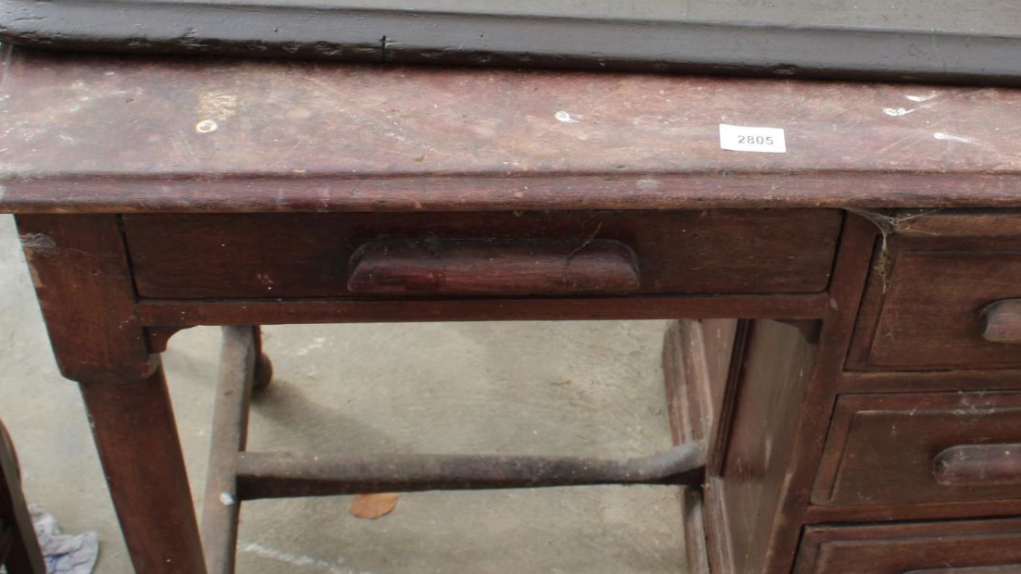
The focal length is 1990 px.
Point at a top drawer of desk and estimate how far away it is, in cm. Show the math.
Location: (479, 255)
Opposite edges: (133, 259), (832, 249)
Apparent size = √((832 − 133)² + (259 − 249)²) = 699 px
Physical size ≈ 47.1 cm
Distance = focal length × physical size / apparent size = 1990 × 47.1 / 699 = 134.1 cm
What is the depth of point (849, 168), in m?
1.322
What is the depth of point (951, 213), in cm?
136.4
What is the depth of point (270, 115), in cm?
129.9
